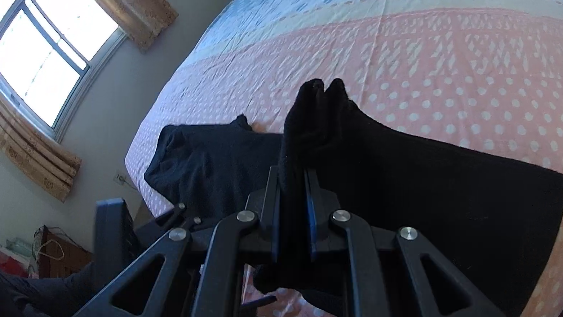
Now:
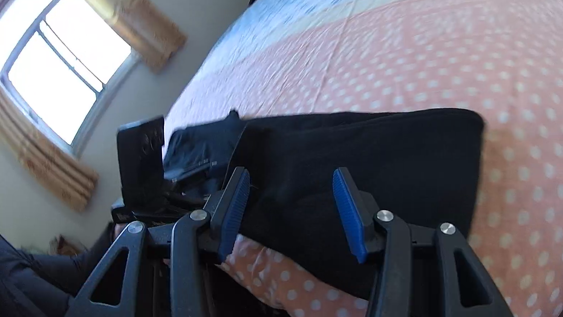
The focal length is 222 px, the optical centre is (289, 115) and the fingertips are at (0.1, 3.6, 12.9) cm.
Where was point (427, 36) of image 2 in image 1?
[484, 65]
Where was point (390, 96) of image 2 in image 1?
[455, 137]
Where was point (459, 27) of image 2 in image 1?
[515, 61]
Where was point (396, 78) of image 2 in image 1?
[459, 114]
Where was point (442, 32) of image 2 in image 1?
[499, 64]
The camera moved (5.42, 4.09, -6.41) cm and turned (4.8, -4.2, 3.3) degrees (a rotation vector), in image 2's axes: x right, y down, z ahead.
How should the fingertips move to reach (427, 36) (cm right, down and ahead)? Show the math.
In image 1: (484, 65)
Lens distortion: too large to triangulate
Depth by eye ≈ 21.8 cm
Right of the camera ≈ 16.7 cm
Down from the camera ≈ -9.5 cm
Offset = (right, down, depth) - fingertips = (16.7, -9.5, 21.8) - (0.1, 3.6, 12.9) = (16.6, -13.1, 8.9) cm
If I closed now, would that point be between the fingertips? no
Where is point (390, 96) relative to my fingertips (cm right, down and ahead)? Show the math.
In image 1: (455, 137)
Lens distortion: too large to triangulate
Depth by eye ≈ 20.3 cm
Right of the camera ≈ 10.0 cm
Down from the camera ≈ -1.8 cm
Offset = (right, down, depth) - fingertips = (10.0, -1.8, 20.3) - (0.1, 3.6, 12.9) = (9.9, -5.4, 7.4) cm
If I closed now, would that point be between the fingertips? no
